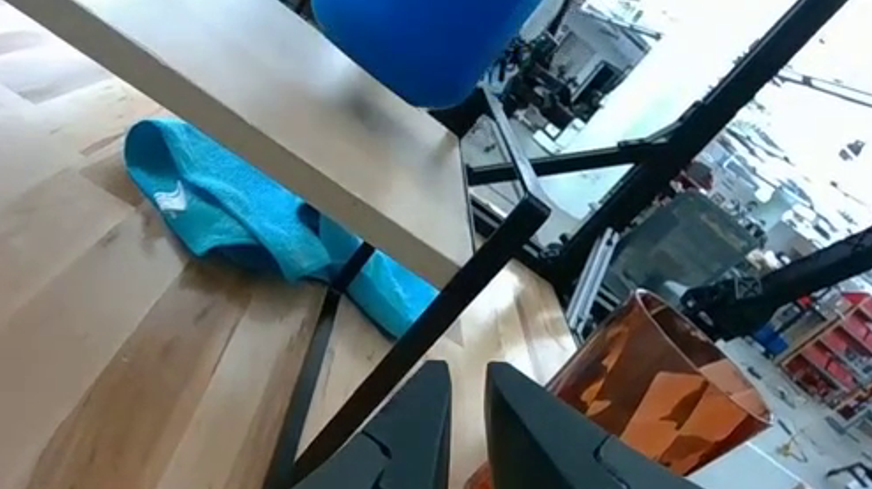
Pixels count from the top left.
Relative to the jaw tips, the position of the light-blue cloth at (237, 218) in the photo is higher.
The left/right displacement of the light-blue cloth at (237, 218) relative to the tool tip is 130 millimeters left.
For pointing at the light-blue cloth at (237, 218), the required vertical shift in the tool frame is down.
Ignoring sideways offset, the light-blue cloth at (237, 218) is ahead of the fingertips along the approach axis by 262 millimeters.
